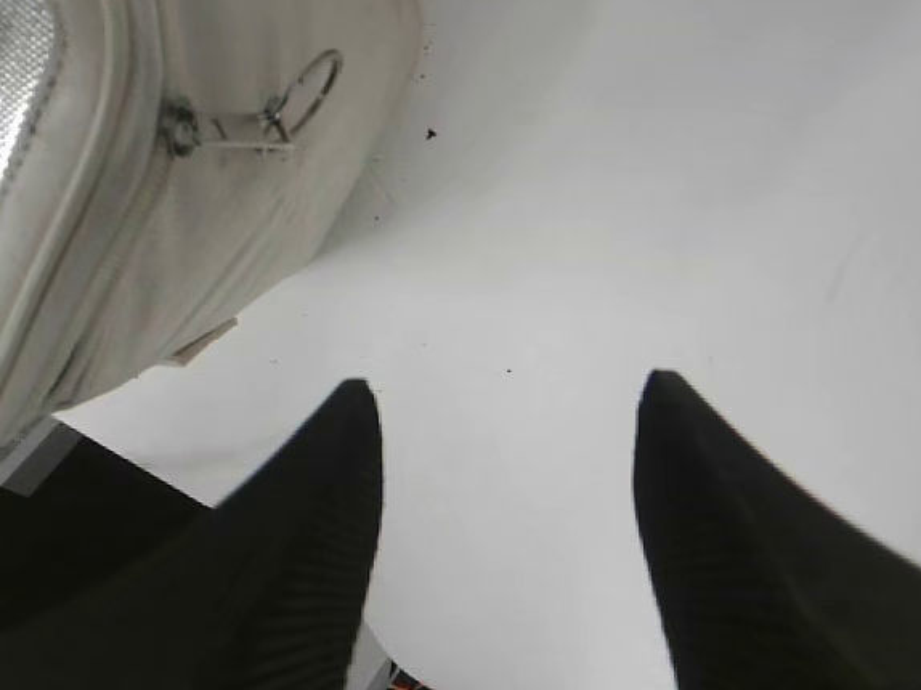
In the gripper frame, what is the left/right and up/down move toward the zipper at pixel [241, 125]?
left: 5.7 centimeters / up: 3.1 centimeters

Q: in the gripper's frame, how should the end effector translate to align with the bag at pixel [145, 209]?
left: 6.9 centimeters / up: 2.2 centimeters

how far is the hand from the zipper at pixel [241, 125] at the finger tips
9.8 centimeters

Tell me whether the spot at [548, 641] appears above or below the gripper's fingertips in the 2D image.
below

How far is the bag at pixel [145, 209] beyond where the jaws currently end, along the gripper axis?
4.6 centimeters

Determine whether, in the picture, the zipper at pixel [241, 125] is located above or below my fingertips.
above

